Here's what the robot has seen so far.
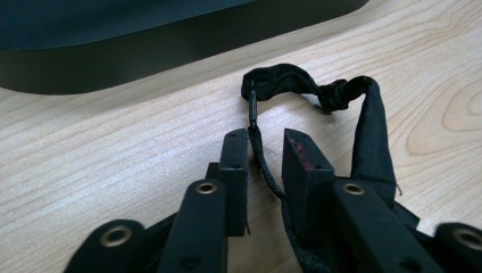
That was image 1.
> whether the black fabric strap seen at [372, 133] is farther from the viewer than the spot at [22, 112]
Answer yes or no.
no
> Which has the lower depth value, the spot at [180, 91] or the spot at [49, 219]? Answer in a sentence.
The nearer to the camera, of the spot at [180, 91] and the spot at [49, 219], is the spot at [49, 219].
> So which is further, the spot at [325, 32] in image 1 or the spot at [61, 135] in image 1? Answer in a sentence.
Between the spot at [325, 32] in image 1 and the spot at [61, 135] in image 1, the more distant from the lens is the spot at [325, 32] in image 1.
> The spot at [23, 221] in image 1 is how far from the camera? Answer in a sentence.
In camera coordinates, the spot at [23, 221] in image 1 has a depth of 9.5 centimetres.
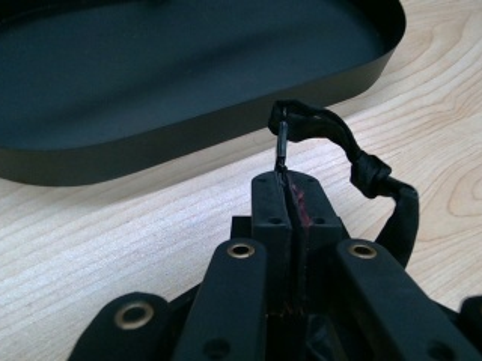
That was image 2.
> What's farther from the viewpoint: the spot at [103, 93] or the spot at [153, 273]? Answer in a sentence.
Looking at the spot at [103, 93] and the spot at [153, 273], the one further back is the spot at [103, 93].
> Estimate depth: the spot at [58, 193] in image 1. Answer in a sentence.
Relative to the camera, the spot at [58, 193] in image 1 sits at a depth of 10.1 centimetres.
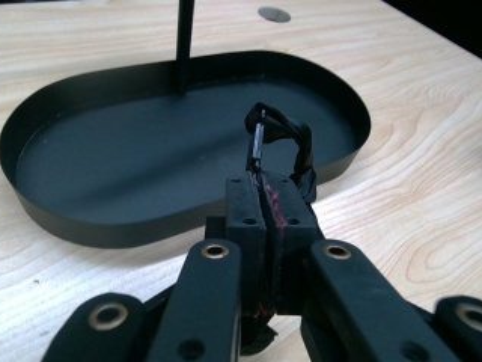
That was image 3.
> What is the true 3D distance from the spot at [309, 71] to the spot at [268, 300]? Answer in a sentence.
As the crow flies, the spot at [309, 71] to the spot at [268, 300] is 30.2 centimetres.
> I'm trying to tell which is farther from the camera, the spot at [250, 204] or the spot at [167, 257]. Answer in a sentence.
Comparing the spot at [250, 204] with the spot at [167, 257], the object at greater depth is the spot at [167, 257].
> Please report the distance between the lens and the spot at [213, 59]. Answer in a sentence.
The estimated depth of the spot at [213, 59] from the camera is 31.3 centimetres.
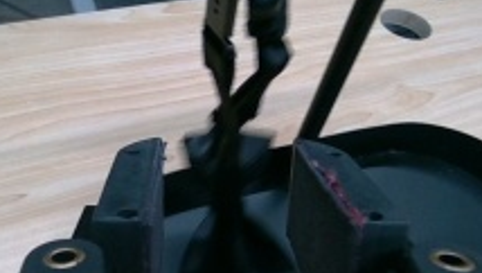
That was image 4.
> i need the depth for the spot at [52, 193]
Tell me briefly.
The spot at [52, 193] sits 28.8 centimetres from the camera.
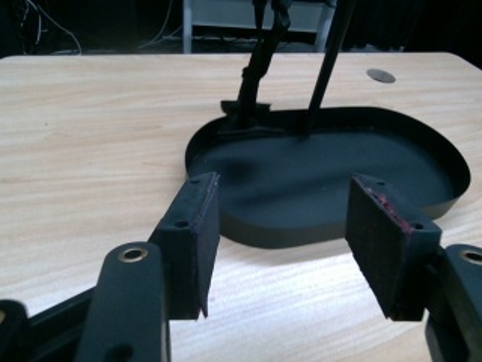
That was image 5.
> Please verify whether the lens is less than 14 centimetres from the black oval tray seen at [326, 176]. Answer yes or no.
no
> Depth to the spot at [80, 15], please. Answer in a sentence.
The camera sees the spot at [80, 15] at a depth of 151.8 centimetres.
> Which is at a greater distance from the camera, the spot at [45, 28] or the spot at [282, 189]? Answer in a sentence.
In terms of distance to the camera, between the spot at [45, 28] and the spot at [282, 189] the larger belongs to the spot at [45, 28].
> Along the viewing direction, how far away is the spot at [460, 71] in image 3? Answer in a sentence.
The estimated depth of the spot at [460, 71] in image 3 from the camera is 46.6 centimetres.
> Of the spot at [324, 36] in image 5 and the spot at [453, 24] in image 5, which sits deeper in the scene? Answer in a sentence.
Between the spot at [324, 36] in image 5 and the spot at [453, 24] in image 5, the greater distance from the camera belongs to the spot at [324, 36] in image 5.
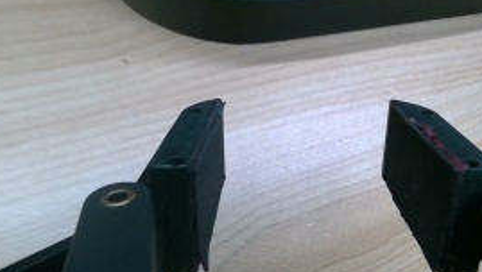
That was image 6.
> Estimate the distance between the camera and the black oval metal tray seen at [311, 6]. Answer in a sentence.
Relative to the camera, the black oval metal tray seen at [311, 6] sits at a depth of 18.3 centimetres.
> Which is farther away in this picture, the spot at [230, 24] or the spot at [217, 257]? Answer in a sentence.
Checking the spot at [230, 24] against the spot at [217, 257], the farther from the camera turns out to be the spot at [230, 24].
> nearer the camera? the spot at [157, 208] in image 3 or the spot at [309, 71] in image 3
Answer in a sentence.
Between the spot at [157, 208] in image 3 and the spot at [309, 71] in image 3, the lens is nearest to the spot at [157, 208] in image 3.
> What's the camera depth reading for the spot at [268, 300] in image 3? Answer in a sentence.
From where the picture was taken, the spot at [268, 300] in image 3 is about 8.5 centimetres away.
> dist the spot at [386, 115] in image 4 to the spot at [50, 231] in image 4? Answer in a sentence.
The segment joining the spot at [386, 115] in image 4 and the spot at [50, 231] in image 4 has a length of 26.3 centimetres.
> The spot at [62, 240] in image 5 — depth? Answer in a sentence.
Along the camera's viewing axis, the spot at [62, 240] in image 5 is 25.2 centimetres out.
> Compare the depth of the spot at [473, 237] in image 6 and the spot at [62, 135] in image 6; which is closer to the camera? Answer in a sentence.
The nearer to the camera, of the spot at [473, 237] in image 6 and the spot at [62, 135] in image 6, is the spot at [473, 237] in image 6.
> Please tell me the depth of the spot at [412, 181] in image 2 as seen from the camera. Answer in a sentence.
The distance between the lens and the spot at [412, 181] in image 2 is 18.4 centimetres.
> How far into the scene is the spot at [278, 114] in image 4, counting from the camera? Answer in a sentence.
Measured from the camera, the spot at [278, 114] in image 4 is 37.3 centimetres away.
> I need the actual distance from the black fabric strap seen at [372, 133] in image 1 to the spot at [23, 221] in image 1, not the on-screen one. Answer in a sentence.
A straight line from the black fabric strap seen at [372, 133] in image 1 to the spot at [23, 221] in image 1 would be 13.7 centimetres long.
